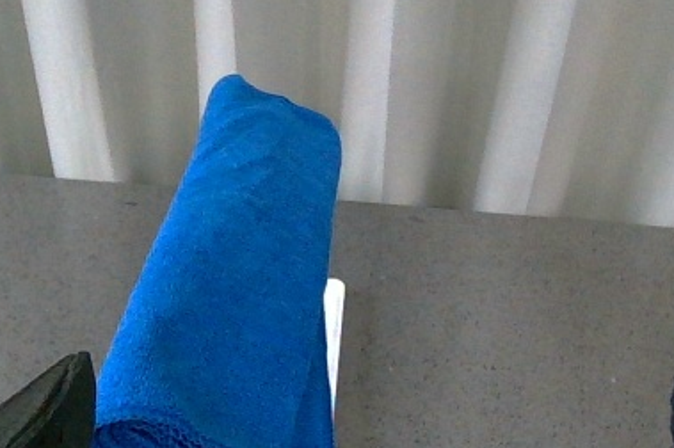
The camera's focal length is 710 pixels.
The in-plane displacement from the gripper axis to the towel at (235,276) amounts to 4.5 centimeters left and 11.5 centimeters down.
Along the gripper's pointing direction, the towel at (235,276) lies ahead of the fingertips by 20.2 centimeters.
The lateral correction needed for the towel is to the left.
